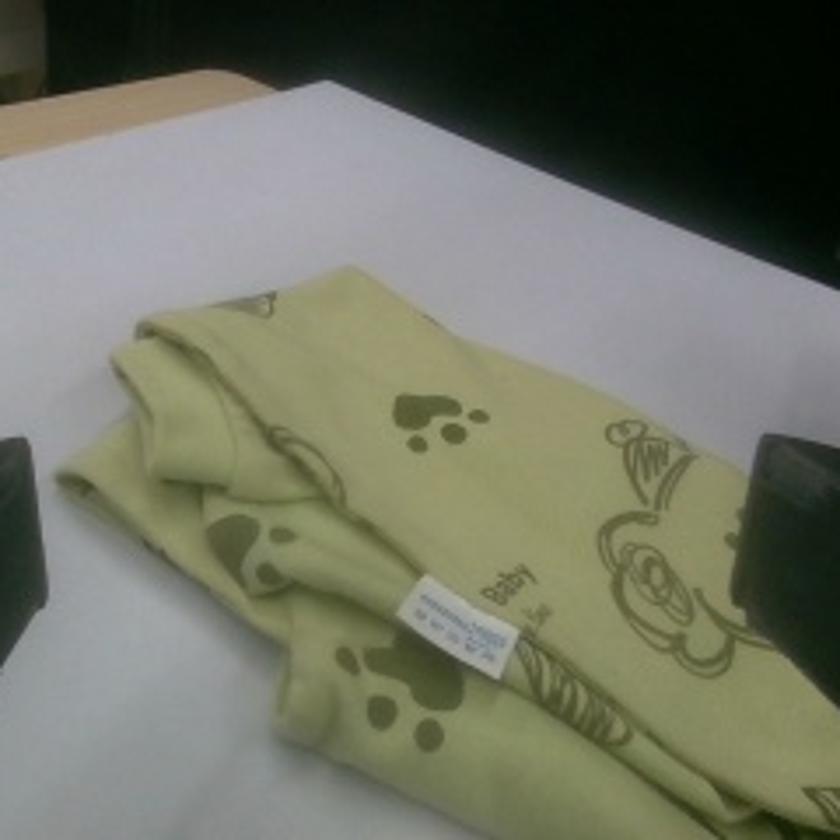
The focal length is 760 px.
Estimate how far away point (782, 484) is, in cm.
7.5
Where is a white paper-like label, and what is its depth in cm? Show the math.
Position in the image: (449, 621)
Edges: (406, 596), (509, 656)
Span in the image = sqrt((509 - 406)^2 + (656 - 596)^2) = 119 px
Physical span: about 2.6 cm
Distance = focal length * physical span / span in the image = 760 * 2.6 / 119 = 16.6 cm
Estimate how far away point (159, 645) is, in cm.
18.6
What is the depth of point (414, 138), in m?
0.475
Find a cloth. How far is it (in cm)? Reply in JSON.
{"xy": [348, 463], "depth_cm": 20.8}
